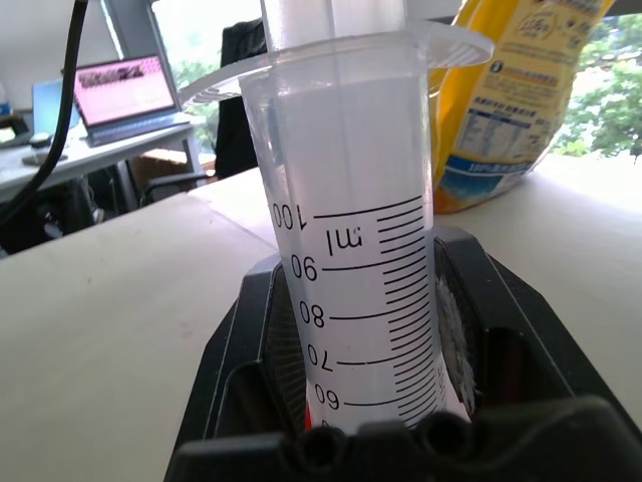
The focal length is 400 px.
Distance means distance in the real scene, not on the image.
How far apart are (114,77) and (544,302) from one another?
1.398 meters

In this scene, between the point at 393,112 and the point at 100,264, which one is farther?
the point at 100,264

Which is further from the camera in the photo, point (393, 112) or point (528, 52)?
point (528, 52)

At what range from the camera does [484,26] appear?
300mm

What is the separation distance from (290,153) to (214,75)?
0.024 m

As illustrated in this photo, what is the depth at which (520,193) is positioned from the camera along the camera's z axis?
0.472m

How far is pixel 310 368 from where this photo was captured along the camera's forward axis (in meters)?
0.090

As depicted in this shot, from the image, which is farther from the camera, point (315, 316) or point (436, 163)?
point (436, 163)

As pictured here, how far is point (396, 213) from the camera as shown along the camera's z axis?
0.076 m

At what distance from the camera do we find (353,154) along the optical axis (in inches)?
2.87

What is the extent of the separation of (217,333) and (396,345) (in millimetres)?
38

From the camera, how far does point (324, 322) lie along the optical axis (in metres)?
0.083

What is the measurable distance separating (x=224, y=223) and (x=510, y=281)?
17.00 inches

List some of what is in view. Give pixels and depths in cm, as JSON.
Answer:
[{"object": "syringe", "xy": [350, 261], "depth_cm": 7.7}]

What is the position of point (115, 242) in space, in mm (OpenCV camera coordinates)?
(-225, 1, 439)

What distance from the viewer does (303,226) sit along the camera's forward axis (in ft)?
0.257

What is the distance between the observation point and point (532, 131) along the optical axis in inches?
13.52

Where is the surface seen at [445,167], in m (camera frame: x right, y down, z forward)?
(0.123, -0.071, 0.376)
